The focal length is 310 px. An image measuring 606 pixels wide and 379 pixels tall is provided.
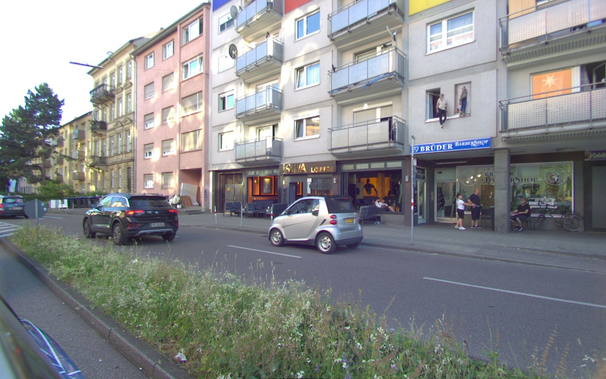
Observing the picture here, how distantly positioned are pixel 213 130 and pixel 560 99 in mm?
19904

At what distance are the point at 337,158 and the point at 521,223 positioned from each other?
8.31 meters

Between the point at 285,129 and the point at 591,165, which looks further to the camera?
the point at 285,129

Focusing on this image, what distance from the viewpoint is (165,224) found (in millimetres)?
9193

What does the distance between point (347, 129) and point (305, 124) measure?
3.63m

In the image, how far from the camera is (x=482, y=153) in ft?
43.2

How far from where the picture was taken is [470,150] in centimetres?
1255

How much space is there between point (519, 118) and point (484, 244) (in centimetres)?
454

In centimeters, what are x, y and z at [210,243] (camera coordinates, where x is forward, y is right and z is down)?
(1039, -290, 175)

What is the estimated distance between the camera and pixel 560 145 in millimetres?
11116

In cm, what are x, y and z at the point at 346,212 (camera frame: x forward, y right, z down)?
(801, 123, 60)

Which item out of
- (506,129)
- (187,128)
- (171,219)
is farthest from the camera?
(187,128)

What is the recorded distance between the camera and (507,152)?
456 inches

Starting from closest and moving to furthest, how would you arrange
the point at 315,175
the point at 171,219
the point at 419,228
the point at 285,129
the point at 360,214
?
1. the point at 360,214
2. the point at 171,219
3. the point at 419,228
4. the point at 315,175
5. the point at 285,129

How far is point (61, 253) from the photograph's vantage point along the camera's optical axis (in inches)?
250

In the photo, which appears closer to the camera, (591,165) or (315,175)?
(591,165)

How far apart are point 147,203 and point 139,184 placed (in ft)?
83.1

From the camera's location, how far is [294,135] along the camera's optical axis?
18.2 metres

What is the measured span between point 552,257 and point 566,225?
20.0 ft

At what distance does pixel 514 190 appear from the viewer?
13485mm

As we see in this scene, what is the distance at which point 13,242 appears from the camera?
9.11m

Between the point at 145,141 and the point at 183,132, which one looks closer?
the point at 183,132

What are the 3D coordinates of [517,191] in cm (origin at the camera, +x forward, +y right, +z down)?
(1356, 945, 13)
